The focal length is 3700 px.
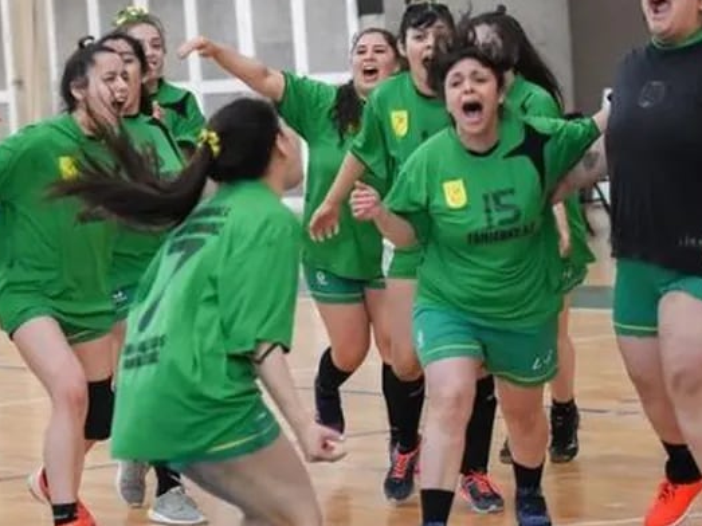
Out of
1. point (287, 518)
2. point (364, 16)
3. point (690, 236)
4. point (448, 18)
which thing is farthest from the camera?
point (364, 16)

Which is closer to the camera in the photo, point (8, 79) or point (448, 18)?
point (448, 18)

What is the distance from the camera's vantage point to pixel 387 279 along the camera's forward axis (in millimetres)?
13511

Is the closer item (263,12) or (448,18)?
(448,18)

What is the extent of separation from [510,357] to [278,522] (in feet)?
9.58

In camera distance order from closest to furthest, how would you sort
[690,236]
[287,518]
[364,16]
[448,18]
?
[287,518] → [690,236] → [448,18] → [364,16]

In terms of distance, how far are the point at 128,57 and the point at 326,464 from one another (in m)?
2.70

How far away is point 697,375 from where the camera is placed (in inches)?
428

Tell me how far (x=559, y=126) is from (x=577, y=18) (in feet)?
70.7

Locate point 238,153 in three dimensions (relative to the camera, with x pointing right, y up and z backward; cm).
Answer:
(-27, 26, -874)

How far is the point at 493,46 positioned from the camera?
12005mm

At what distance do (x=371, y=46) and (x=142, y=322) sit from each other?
17.1 feet

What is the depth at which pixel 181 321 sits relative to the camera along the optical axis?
866 cm

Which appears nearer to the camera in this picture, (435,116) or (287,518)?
(287,518)

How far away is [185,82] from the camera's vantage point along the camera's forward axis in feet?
116

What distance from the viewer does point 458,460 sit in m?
11.2

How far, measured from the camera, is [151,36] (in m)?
13.9

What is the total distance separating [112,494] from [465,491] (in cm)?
169

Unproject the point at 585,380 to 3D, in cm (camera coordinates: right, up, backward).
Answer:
(112, -56, -1767)

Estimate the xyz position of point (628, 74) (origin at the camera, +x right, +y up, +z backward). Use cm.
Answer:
(85, 57, -1126)

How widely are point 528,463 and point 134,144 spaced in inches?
65.0

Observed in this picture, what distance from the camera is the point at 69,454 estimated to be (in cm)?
1160

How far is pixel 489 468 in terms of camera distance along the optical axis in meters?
13.9
